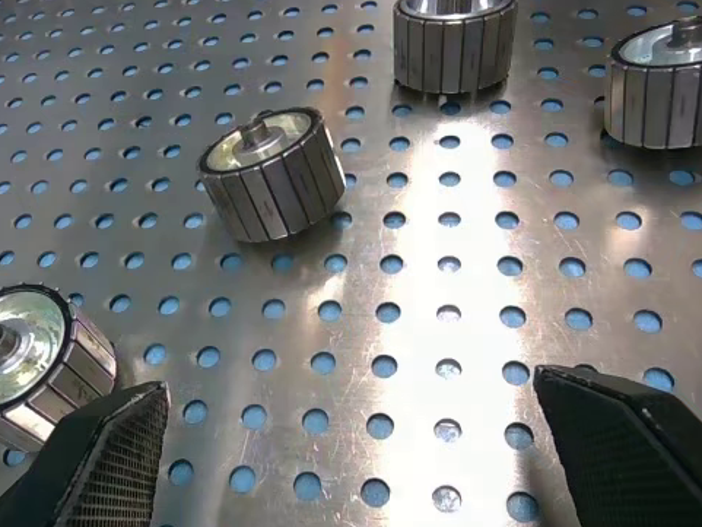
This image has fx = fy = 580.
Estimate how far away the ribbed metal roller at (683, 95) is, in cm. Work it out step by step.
Actual size: about 3.3 cm
Edges: (683, 19), (683, 146)
Size in the image = 146 - 19 = 127 px
Depth = focal length * actual size / size in the image = 580 * 3.3 / 127 = 15.1 cm
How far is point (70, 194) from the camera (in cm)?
19.7
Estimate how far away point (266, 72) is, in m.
0.22
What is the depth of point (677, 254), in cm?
13.8
